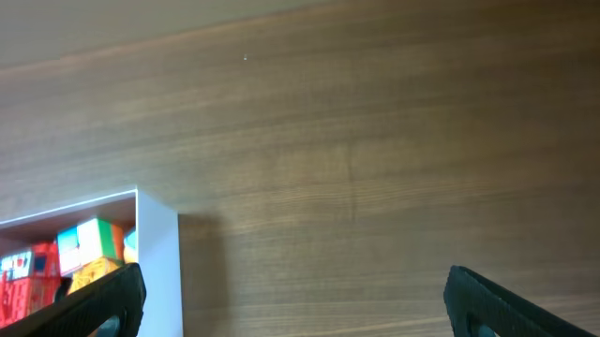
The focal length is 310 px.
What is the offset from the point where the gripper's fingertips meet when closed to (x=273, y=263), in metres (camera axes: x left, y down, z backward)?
(0.028, 0.079, -0.264)

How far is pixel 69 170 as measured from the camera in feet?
1.471

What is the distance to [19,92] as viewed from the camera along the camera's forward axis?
1.749ft

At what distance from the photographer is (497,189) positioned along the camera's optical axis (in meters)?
0.364

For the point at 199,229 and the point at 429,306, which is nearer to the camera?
the point at 429,306

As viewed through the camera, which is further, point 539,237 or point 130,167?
point 130,167

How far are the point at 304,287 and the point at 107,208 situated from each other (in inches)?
9.38

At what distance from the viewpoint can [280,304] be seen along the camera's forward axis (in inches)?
13.33

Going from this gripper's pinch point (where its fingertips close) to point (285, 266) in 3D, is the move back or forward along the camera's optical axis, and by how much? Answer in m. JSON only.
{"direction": "forward", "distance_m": 0.260}

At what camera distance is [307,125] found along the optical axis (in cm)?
43.4

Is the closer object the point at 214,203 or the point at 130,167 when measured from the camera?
the point at 214,203

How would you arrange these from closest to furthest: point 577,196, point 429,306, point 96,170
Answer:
point 429,306 < point 577,196 < point 96,170

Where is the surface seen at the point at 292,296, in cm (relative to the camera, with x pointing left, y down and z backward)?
(0.6, 14.5, -34.1)

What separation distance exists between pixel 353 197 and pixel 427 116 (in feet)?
0.513

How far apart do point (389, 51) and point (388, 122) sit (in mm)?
133

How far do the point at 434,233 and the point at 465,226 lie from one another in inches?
1.46

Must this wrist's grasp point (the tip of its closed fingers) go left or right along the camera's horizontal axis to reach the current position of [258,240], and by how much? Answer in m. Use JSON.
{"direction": "left", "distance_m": 0.047}

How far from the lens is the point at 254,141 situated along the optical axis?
0.433 metres

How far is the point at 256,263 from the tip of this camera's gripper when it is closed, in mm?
281

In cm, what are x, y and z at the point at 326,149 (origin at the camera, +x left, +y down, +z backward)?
(-4.0, -2.5, -41.4)

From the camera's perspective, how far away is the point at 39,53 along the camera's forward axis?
550mm

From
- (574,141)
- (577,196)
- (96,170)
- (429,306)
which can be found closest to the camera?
(429,306)

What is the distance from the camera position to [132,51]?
0.543 metres

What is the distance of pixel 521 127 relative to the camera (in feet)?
1.292

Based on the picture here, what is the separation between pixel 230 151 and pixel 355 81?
8.37 inches

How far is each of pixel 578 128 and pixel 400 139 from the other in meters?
0.221

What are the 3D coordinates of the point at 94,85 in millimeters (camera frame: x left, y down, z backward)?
(349, -141, -518)
